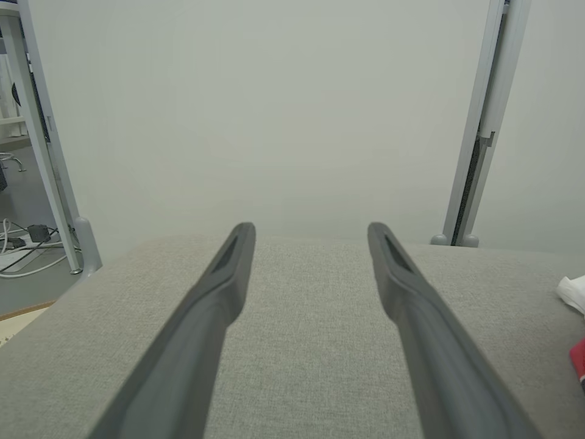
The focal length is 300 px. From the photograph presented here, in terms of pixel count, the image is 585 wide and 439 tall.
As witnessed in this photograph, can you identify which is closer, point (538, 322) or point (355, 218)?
point (538, 322)

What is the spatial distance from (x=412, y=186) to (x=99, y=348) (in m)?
0.654

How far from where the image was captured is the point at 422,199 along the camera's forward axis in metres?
0.708

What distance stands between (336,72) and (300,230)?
38.7 cm

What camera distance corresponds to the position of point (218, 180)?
772mm

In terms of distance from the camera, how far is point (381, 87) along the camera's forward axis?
0.621 metres

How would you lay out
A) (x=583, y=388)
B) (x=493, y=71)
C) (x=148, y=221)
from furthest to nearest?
(x=148, y=221), (x=493, y=71), (x=583, y=388)

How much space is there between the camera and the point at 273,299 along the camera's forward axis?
0.336 metres

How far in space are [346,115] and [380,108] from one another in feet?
0.252

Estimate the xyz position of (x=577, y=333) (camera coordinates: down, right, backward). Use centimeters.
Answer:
(11.3, 28.1, -26.3)

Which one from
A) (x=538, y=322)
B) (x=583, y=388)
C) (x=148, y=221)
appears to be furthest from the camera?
(x=148, y=221)

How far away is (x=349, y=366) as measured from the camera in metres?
0.251

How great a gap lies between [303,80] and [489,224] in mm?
580

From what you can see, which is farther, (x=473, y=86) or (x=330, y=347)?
(x=473, y=86)

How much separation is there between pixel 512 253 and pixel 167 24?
794 mm

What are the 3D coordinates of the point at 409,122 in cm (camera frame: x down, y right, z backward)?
(-21.7, 26.2, -64.1)

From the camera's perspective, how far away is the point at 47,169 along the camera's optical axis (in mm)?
921

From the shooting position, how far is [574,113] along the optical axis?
576 millimetres

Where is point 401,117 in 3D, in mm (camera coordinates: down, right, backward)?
(-229, 243, -639)

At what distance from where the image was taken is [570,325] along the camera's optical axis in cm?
27.1

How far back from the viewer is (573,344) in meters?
0.250

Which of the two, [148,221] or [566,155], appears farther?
[148,221]

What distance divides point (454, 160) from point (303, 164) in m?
0.355
